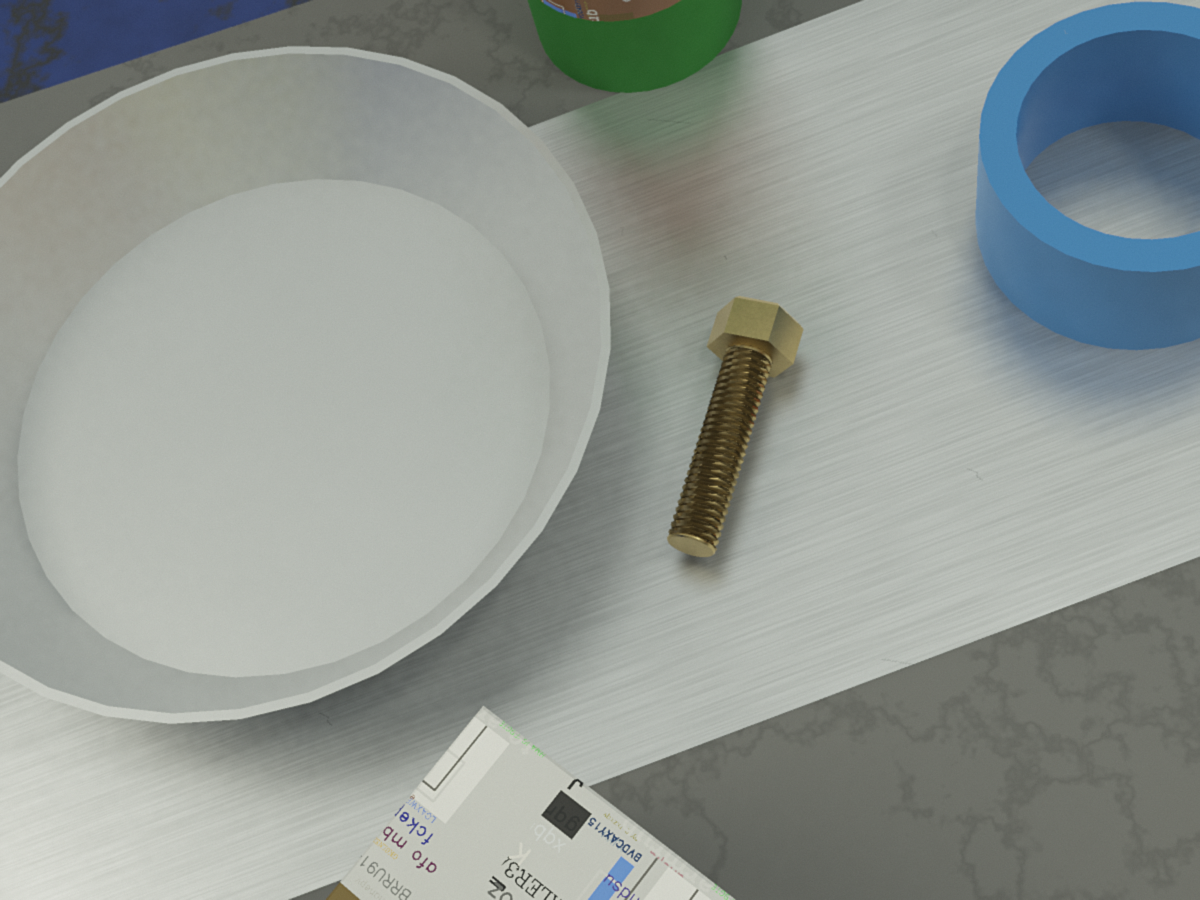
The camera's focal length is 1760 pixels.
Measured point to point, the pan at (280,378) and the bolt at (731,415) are 6.2 inches apart.
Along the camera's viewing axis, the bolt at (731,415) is 21.5 inches out.
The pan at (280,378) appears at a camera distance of 23.5 inches.
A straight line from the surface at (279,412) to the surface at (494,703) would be 5.1 inches long.
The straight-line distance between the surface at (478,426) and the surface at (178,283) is 5.1 inches.
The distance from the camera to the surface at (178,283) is 24.4 inches.
